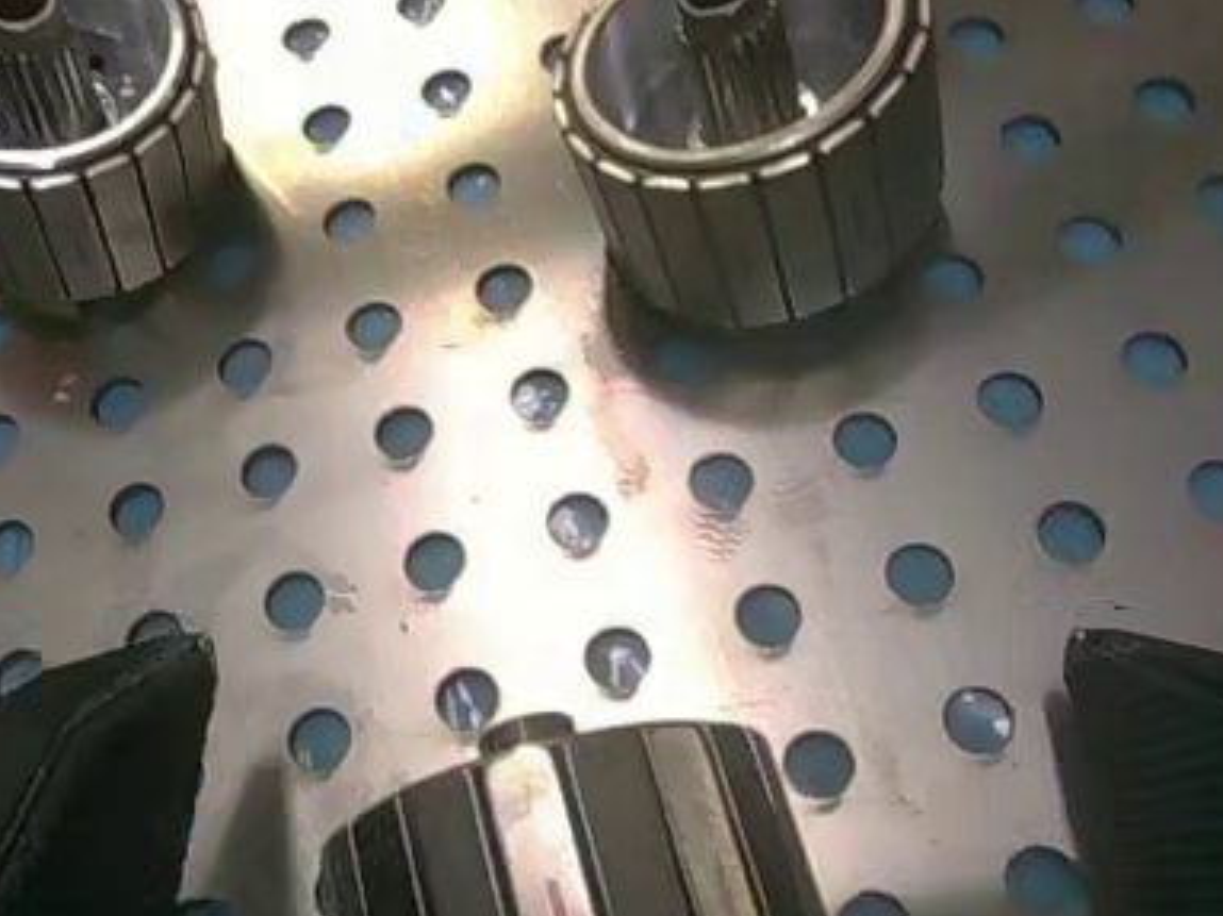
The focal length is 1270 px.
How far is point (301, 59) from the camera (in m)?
0.15
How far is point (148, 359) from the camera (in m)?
0.14
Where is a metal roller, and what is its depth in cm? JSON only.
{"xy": [745, 81], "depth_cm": 11.6}
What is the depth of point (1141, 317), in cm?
11.9
